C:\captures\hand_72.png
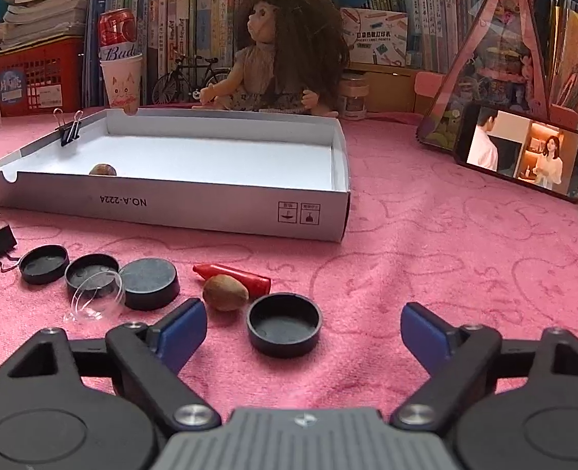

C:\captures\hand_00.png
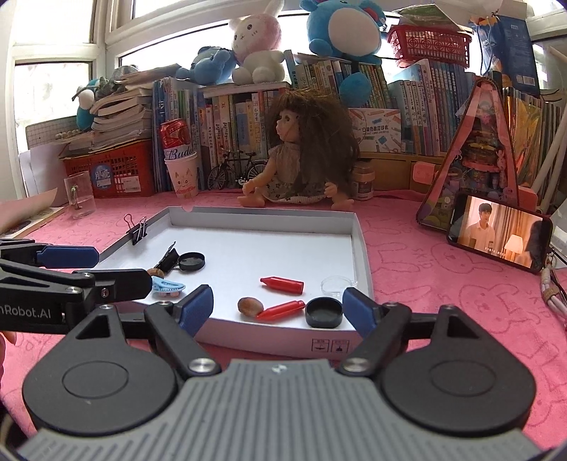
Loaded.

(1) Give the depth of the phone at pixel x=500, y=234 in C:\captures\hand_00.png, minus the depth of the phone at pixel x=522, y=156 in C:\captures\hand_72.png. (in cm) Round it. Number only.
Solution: -10
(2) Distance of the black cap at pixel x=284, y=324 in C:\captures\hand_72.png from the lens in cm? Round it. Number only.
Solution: 17
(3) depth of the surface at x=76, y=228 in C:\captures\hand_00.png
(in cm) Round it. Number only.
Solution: 44
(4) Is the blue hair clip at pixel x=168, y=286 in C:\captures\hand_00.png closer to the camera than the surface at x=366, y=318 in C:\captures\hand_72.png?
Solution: no
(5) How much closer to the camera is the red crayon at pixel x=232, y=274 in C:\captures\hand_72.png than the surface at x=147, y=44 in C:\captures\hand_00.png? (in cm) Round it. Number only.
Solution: 50
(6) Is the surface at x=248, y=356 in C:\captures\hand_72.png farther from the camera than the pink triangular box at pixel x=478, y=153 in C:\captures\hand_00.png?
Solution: no
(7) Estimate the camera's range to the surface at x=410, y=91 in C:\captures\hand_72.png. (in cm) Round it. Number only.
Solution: 59
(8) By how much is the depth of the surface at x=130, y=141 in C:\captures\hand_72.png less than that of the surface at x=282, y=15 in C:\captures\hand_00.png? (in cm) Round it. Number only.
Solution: 16
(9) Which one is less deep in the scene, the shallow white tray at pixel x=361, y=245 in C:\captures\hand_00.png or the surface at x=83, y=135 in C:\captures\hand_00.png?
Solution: shallow white tray at pixel x=361, y=245 in C:\captures\hand_00.png
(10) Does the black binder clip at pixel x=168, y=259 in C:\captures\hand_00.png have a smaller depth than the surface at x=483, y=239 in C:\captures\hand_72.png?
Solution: no
